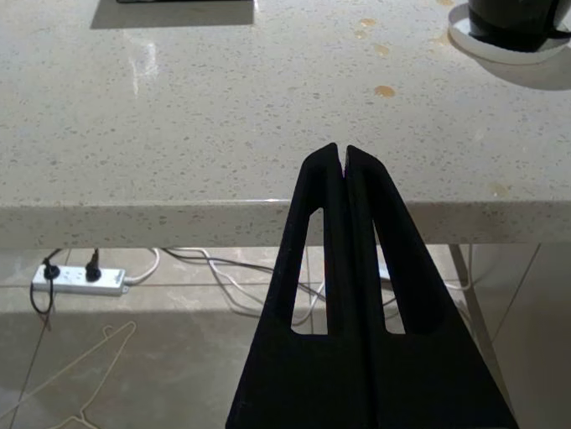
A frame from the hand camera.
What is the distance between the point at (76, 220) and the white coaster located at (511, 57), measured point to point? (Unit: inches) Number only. 14.4
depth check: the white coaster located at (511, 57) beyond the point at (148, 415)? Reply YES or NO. NO.
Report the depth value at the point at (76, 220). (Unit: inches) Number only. 13.2
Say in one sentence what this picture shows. A black two-fingered gripper points toward a pale speckled countertop with a few brownish spots on it, with a tiled floor visible below.
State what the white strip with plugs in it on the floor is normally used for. Powering several electrical devices
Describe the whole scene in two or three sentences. A pale, speckled countertop fills the upper part of the view, with some brownish drops on it, a dark cup on a white coaster at the top right and part of a dark object at the top left. Below its edge, a white power strip, cables and a wire clothes hanger lie on a tiled floor. A black gripper with its two fingers close together reaches up from the bottom.
